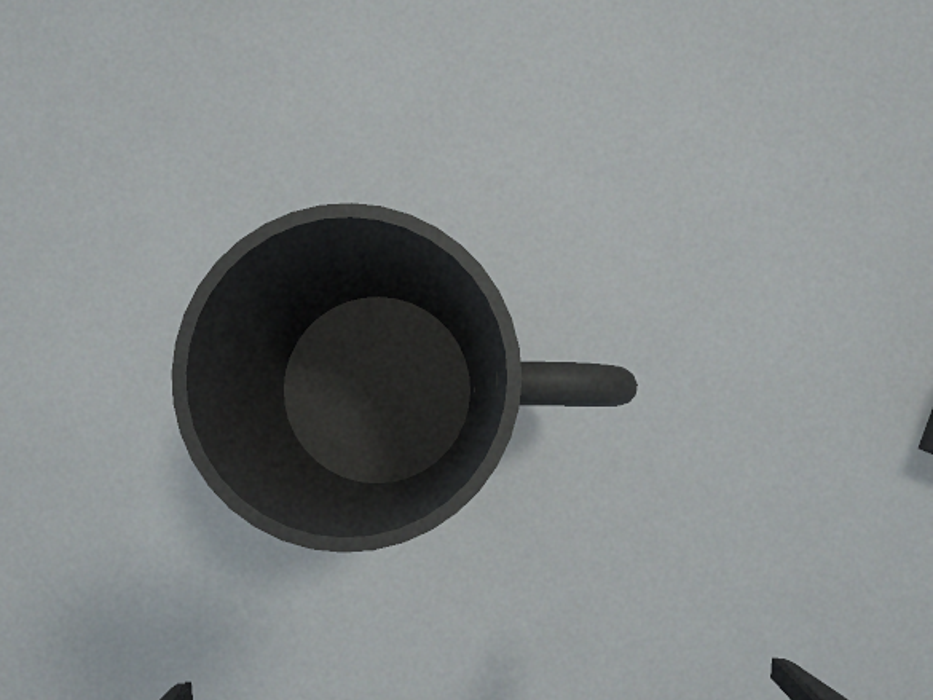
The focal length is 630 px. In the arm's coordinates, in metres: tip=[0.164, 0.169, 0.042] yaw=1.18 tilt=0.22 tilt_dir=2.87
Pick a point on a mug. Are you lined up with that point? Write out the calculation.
Mug: at (358, 378)
Where the gripper would land: (452, 545)
Error right in the picture ~ -0.032 m
Error up in the picture ~ 0.059 m
Picture right, in the arm's axes = (cos(yaw), sin(yaw)) = (cos(1.18), sin(1.18)) = (0.381, 0.925)
Picture up, in the arm's axes = (-sin(yaw), cos(yaw)) = (-0.925, 0.381)
Move = error right * picture right + error up * picture up = -0.032 * (0.381, 0.925) + 0.059 * (-0.925, 0.381) = (-0.067, -0.007) m
Goal = tip + move = (0.164, 0.169) + (-0.067, -0.007) = (0.097, 0.162) m
Distance to move = sqrt((-0.067)**2 + (-0.007)**2) = 0.067 m
Lined up (within 0.02 m)? 0.067 >= 0.02, so no
